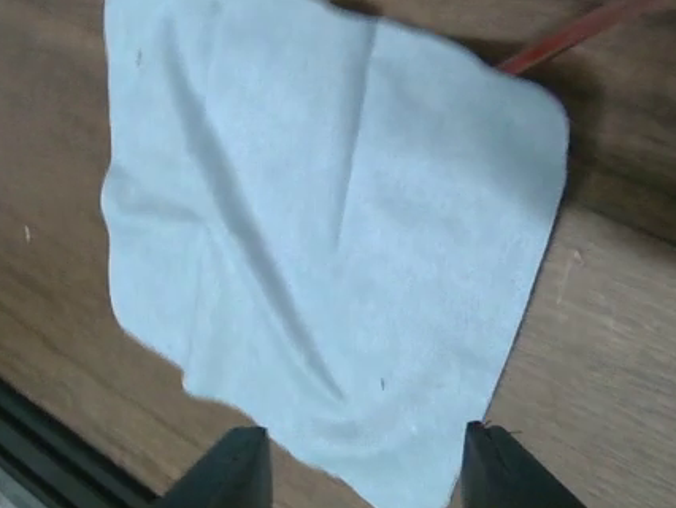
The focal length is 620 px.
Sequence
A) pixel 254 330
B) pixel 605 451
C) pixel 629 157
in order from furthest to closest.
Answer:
pixel 254 330 > pixel 605 451 > pixel 629 157

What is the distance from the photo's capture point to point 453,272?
0.481 ft

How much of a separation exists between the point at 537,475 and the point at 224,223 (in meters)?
0.12

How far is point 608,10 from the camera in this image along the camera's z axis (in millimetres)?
111

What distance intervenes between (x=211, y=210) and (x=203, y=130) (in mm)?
23

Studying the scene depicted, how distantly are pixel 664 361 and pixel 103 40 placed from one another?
0.17m

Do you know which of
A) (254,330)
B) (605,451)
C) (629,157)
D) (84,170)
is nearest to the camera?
(629,157)

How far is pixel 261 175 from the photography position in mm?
169

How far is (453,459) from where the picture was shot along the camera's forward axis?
16.4cm

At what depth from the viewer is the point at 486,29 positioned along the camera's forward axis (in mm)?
124

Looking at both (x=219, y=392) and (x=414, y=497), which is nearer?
(x=414, y=497)

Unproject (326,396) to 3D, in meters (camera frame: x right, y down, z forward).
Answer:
(-0.003, 0.041, 0.182)

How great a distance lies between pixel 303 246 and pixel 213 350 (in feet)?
0.18

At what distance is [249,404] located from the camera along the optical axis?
0.664 ft

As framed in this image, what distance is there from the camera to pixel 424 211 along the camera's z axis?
0.15 metres

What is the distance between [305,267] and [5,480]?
26.5 centimetres

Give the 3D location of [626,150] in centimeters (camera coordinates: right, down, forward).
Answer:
(5.6, -2.0, 11.7)

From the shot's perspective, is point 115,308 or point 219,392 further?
point 115,308

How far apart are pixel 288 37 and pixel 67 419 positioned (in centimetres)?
21.2

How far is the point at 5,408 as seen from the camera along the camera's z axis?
12.19 inches

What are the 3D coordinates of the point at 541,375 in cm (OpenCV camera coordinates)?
(4.8, 2.8, 14.3)

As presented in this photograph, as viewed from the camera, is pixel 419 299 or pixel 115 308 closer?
pixel 419 299

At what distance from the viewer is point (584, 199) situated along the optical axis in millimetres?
125
